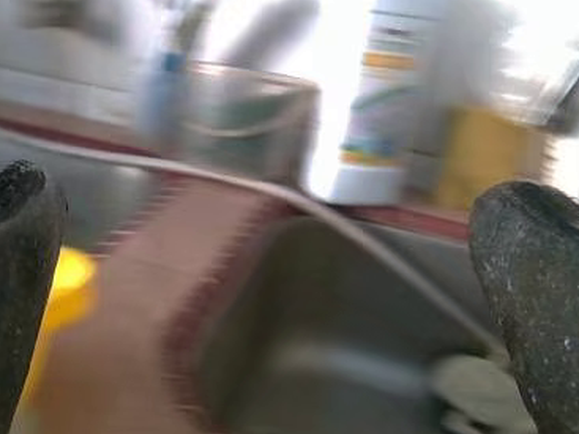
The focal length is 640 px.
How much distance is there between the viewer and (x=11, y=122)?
2.016 ft

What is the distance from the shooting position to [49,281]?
0.303ft

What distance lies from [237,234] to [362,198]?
134 mm

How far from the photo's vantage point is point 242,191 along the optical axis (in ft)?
1.770

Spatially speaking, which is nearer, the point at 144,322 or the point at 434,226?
the point at 144,322

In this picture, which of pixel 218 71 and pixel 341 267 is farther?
pixel 341 267

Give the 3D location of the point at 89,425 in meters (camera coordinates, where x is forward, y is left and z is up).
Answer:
(0.261, 0.082, -0.085)

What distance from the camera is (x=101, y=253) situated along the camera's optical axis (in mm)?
399

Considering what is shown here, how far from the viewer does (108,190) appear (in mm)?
586

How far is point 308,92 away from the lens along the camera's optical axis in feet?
1.747

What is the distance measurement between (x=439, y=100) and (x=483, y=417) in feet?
0.891

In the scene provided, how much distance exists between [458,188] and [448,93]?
8.7 centimetres

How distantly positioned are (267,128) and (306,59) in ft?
0.402

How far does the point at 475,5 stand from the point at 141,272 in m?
0.377

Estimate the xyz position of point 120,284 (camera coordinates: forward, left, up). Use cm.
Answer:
(36.9, 9.9, -3.9)

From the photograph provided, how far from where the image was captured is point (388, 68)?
0.507 metres

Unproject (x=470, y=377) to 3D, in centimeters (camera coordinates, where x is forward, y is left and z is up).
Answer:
(55.8, -14.8, -13.1)

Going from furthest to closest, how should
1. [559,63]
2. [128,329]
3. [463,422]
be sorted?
[463,422] > [559,63] > [128,329]

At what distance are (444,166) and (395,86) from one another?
0.106m

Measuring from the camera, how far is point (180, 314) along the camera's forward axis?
1.159ft

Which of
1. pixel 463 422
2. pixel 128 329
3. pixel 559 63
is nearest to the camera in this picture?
pixel 128 329

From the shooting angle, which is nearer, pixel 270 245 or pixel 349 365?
pixel 270 245

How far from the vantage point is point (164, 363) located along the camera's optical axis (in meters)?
0.309
